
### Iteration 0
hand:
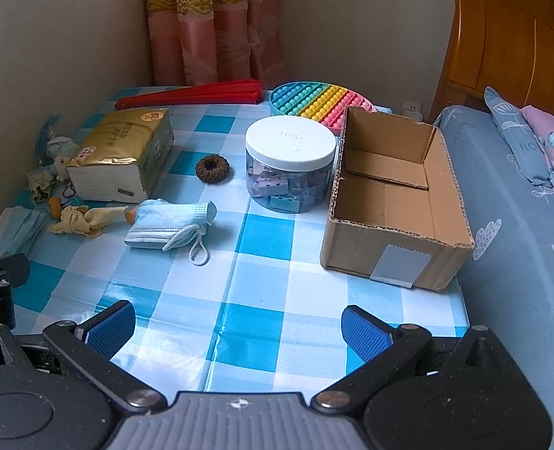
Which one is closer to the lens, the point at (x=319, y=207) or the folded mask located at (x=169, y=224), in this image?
the folded mask located at (x=169, y=224)
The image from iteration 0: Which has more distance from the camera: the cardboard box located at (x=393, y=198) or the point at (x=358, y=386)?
the cardboard box located at (x=393, y=198)

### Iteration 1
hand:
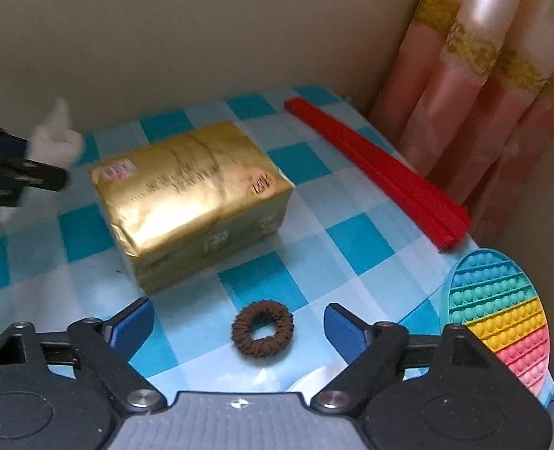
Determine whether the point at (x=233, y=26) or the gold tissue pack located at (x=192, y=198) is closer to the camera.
the gold tissue pack located at (x=192, y=198)
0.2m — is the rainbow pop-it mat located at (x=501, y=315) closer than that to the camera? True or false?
false
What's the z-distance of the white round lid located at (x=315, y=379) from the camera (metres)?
0.157m
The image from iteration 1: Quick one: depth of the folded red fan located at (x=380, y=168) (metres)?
0.361m
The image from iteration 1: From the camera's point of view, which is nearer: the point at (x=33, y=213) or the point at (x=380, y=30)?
the point at (x=33, y=213)
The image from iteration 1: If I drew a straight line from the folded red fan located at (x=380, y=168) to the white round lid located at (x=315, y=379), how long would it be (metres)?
0.271m
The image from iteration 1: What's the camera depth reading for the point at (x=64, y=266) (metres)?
0.224m
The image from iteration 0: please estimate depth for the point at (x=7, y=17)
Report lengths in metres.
0.238m
